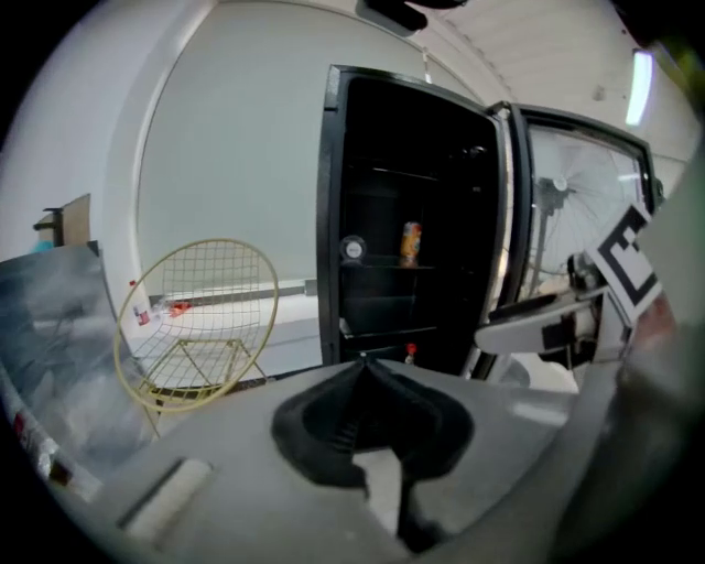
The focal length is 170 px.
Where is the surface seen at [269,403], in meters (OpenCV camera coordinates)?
(-0.038, 0.053, 0.056)

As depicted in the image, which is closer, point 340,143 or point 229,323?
point 340,143

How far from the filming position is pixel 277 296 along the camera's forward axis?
0.42 meters

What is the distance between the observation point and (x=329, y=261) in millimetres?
246

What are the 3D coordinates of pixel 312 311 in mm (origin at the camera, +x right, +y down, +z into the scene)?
(-220, 151, 751)

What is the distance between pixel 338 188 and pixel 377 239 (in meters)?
0.34

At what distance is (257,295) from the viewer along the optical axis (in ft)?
2.63

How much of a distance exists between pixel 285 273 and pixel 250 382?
0.59 m

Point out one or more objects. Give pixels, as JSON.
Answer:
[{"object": "yellow wire chair", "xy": [198, 318]}]

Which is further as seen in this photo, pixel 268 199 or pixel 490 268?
pixel 268 199

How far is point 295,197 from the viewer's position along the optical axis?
29.67 inches

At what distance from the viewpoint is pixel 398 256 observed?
0.57 metres

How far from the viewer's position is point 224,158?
54.4 cm

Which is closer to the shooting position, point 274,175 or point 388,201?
point 388,201

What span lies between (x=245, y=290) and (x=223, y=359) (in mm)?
357

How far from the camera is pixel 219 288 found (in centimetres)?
70.3

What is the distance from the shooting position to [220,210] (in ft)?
2.02

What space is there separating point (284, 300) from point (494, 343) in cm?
89.0
